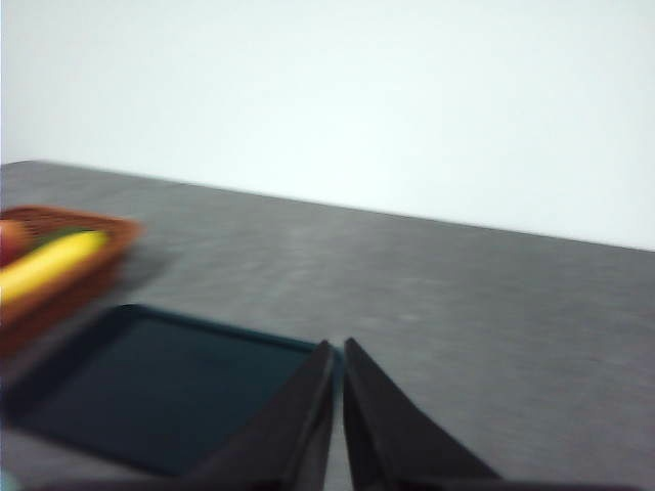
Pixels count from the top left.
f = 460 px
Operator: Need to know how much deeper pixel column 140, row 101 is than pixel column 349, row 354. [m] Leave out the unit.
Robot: 0.676
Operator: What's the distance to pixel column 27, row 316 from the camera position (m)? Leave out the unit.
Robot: 0.420
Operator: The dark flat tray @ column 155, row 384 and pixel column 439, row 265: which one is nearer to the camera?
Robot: dark flat tray @ column 155, row 384
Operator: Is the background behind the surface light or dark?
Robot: Light, almost white
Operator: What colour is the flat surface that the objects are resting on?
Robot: Dark grey
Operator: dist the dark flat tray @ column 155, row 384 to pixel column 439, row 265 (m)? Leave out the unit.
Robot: 0.367
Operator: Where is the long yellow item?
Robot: The long yellow item is in the orange-brown basket.
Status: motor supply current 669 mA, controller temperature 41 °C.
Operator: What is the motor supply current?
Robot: 669 mA
